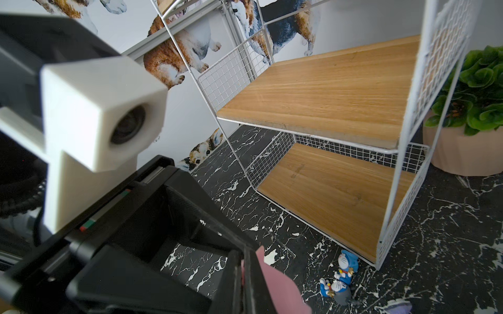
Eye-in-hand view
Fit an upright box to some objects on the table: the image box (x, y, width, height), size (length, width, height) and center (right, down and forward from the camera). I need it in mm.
- blue cartoon figurine: [320, 278, 41, 28], [54, 26, 28], [138, 200, 280] mm
- blue cartoon figurine: [334, 250, 24, 35], [43, 26, 29], [159, 173, 296] mm

